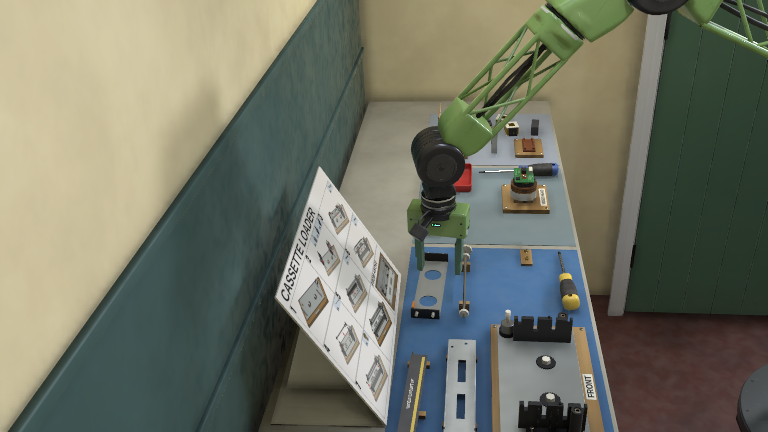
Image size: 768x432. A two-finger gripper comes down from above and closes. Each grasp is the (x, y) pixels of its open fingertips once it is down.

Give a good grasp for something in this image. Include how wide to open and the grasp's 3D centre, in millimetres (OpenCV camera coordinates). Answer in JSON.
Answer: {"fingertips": [[554, 295], [579, 294]], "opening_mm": 50, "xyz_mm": [364, 157, 1452]}

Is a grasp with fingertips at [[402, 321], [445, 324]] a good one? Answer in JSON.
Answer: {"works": false, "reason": "misses"}

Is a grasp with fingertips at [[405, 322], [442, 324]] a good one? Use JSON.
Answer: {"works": false, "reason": "misses"}

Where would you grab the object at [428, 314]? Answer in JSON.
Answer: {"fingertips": [[406, 316], [442, 319]]}

